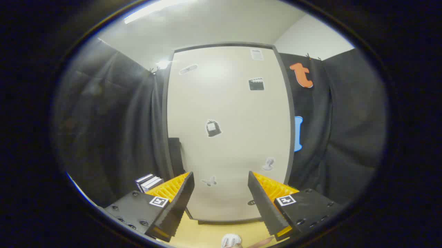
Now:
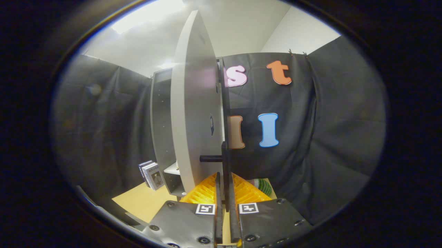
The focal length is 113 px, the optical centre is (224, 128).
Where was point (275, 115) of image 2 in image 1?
[300, 118]
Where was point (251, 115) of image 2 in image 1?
hidden
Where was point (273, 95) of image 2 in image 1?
[297, 98]
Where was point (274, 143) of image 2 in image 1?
[298, 148]
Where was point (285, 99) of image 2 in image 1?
[308, 102]
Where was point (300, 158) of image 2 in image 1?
[318, 161]
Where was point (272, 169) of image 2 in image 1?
[292, 175]
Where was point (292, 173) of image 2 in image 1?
[309, 175]
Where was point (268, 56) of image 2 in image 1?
[290, 58]
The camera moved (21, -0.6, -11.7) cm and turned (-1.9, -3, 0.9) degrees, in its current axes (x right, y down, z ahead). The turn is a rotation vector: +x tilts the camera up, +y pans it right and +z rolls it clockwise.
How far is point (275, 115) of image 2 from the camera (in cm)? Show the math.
In image 1: (300, 118)
Lens distortion: too large to triangulate
Depth by eye ≈ 79.5 cm
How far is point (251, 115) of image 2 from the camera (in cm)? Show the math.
In image 1: hidden, so can't triangulate
Depth by eye ≈ 86.2 cm
